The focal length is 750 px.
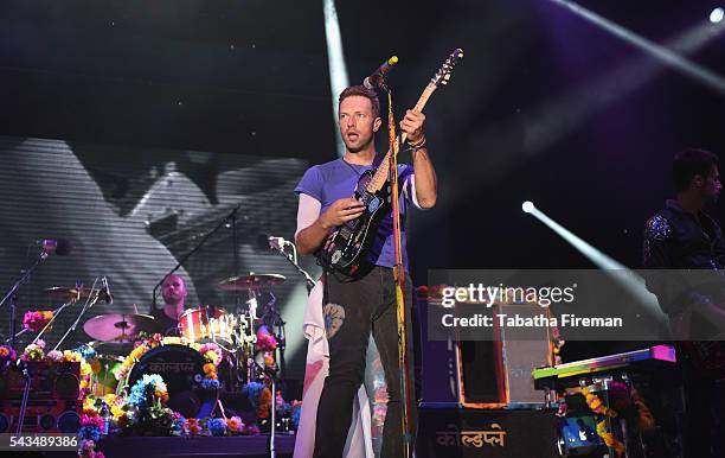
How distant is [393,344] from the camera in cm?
304

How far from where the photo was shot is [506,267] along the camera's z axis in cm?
859

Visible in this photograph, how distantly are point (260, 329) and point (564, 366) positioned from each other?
11.2 feet

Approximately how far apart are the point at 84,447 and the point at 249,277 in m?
2.86

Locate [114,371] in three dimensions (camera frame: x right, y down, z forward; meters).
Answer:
(-2.20, 1.27, 6.68)

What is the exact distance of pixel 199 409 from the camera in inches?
243

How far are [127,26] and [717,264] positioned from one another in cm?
667

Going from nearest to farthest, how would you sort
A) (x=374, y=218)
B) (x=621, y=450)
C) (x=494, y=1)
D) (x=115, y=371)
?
(x=374, y=218) < (x=621, y=450) < (x=115, y=371) < (x=494, y=1)

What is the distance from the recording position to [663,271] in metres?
3.75

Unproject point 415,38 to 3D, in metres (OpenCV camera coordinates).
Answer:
(0.62, -2.22, 8.79)

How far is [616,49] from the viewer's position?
7.75 m

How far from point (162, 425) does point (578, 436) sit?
2.91m

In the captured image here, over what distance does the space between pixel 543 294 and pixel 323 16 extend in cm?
393

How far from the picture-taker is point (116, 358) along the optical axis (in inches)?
270

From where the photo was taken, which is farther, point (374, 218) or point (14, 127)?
point (14, 127)

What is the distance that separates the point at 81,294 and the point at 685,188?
18.5 ft

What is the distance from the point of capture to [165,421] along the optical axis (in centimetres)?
548

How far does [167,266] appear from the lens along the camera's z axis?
28.3 feet

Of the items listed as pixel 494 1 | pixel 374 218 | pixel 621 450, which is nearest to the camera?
pixel 374 218

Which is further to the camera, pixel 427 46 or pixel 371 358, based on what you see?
pixel 427 46

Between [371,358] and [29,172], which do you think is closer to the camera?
[371,358]

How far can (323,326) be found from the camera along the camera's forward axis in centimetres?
328

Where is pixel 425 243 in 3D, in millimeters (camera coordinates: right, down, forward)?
(764, 178, 9070)
